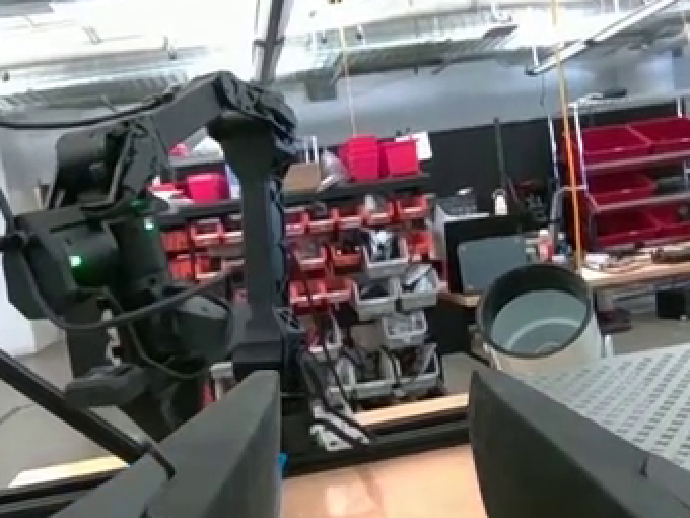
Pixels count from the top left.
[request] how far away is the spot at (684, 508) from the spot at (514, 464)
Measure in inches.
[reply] 1.0in
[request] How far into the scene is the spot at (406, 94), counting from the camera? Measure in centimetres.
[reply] 499.4cm
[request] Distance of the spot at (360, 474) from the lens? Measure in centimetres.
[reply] 70.2cm
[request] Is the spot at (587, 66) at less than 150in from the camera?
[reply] No
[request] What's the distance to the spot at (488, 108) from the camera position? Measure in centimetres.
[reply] 506.3cm
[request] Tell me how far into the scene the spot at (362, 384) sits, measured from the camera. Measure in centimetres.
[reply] 237.8cm
